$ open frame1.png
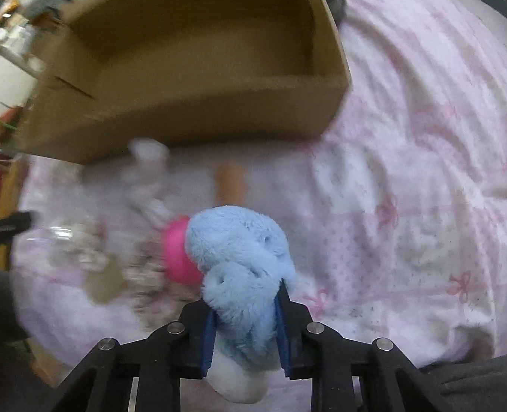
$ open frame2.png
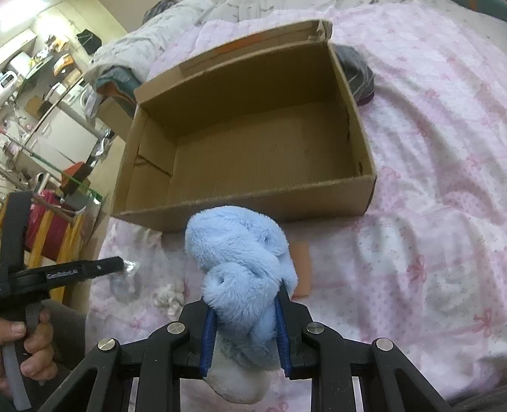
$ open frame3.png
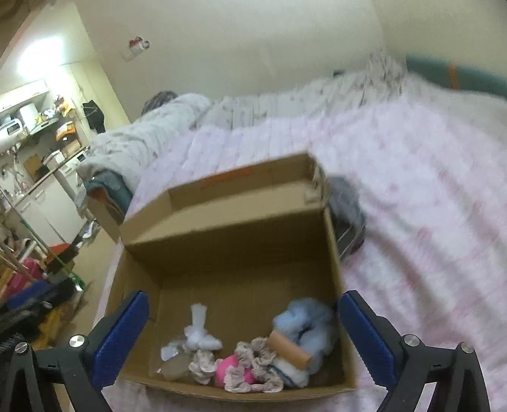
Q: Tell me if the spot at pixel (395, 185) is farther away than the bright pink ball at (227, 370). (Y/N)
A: Y
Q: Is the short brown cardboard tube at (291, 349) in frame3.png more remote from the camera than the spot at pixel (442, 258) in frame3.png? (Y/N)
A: N
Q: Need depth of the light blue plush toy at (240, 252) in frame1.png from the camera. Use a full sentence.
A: Measured from the camera, the light blue plush toy at (240, 252) in frame1.png is 10.5 centimeters away.
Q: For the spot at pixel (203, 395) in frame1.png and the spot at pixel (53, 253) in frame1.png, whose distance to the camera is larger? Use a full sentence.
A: Depth comparison of the spot at pixel (203, 395) in frame1.png and the spot at pixel (53, 253) in frame1.png: the farther is the spot at pixel (53, 253) in frame1.png.
